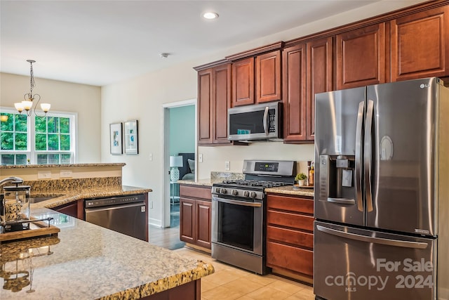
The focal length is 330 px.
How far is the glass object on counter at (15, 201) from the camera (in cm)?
148.5
